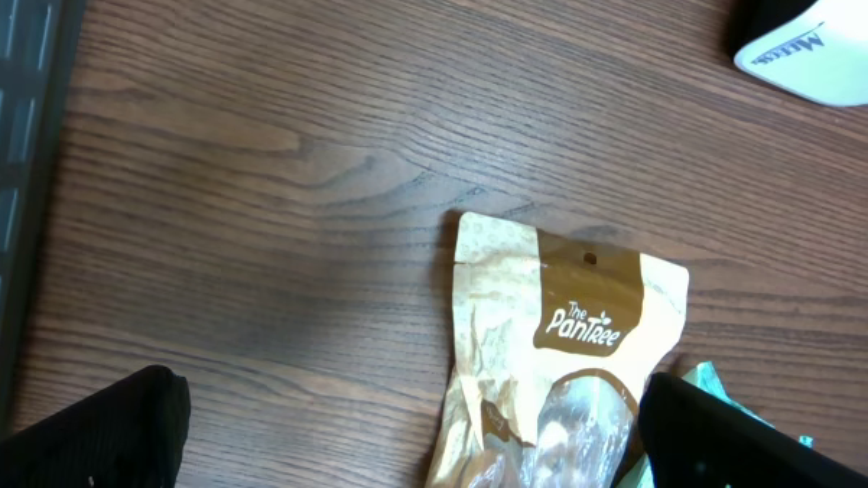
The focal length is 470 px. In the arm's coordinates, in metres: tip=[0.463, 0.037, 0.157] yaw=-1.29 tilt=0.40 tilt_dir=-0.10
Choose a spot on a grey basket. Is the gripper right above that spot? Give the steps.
Grey basket: at (12, 6)
Going straight down, the gripper lands at: (360, 265)
Gap right in the picture: about -0.123 m
Gap up in the picture: about 0.102 m
Picture right, in the arm's axes = (cos(yaw), sin(yaw)) = (cos(-1.29), sin(-1.29)) = (0.277, -0.961)
Picture up, in the arm's axes = (-sin(yaw), cos(yaw)) = (0.961, 0.277)
Move = gap right * picture right + gap up * picture up = -0.123 * (0.277, -0.961) + 0.102 * (0.961, 0.277) = (0.064, 0.146) m
New position = tip + move = (0.463, 0.037) + (0.064, 0.146) = (0.527, 0.183) m
Distance to move = sqrt(0.064^2 + 0.146^2) = 0.159 m
Lined up (within 0.02 m)? 0.159 >= 0.02, so no
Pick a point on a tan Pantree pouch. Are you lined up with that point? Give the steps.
Tan Pantree pouch: at (571, 306)
Going straight down, the gripper lands at: (360, 265)
Gap right in the picture: about 0.103 m
Gap up in the picture: about -0.016 m
Picture right, in the arm's axes = (cos(yaw), sin(yaw)) = (cos(-1.29), sin(-1.29)) = (0.277, -0.961)
Picture up, in the arm's axes = (-sin(yaw), cos(yaw)) = (0.961, 0.277)
Move = gap right * picture right + gap up * picture up = 0.103 * (0.277, -0.961) + (-0.016) * (0.961, 0.277) = (0.013, -0.103) m
New position = tip + move = (0.463, 0.037) + (0.013, -0.103) = (0.476, -0.066) m
Distance to move = sqrt(0.013^2 + (-0.103)^2) = 0.104 m
Lined up (within 0.02 m)? 0.104 >= 0.02, so no
